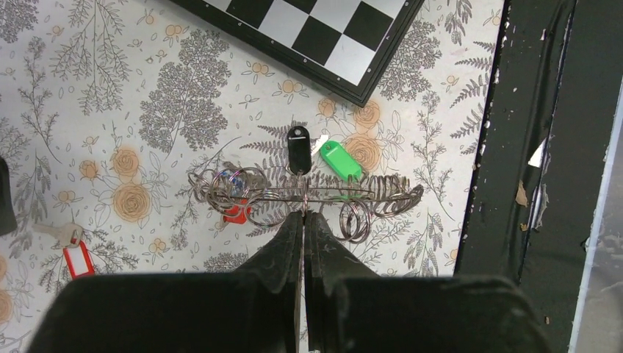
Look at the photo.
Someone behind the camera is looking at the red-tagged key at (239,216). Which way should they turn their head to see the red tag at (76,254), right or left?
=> Left
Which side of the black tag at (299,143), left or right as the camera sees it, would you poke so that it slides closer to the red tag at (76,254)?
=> Right
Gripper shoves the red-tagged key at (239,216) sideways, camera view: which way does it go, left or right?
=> Left
